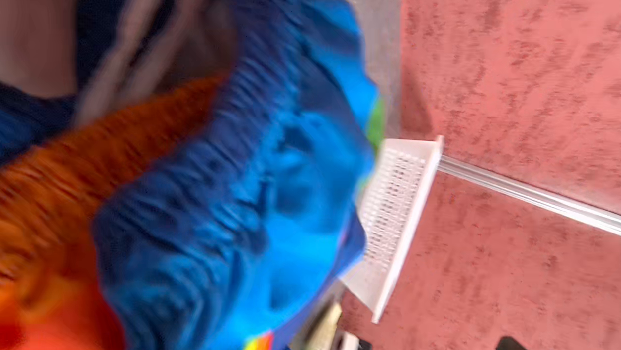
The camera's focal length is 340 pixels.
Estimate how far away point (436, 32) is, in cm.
54.4
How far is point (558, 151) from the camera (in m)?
0.67
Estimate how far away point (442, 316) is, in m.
0.83
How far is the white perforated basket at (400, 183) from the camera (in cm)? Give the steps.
True size ≈ 29.3 cm
Edges: (359, 298), (414, 140)
Apparent size = √((414 − 359)² + (298 − 140)²) = 167 px
Depth = focal length × true size ÷ apparent size = 340 × 29.3 ÷ 167 = 59.7 cm
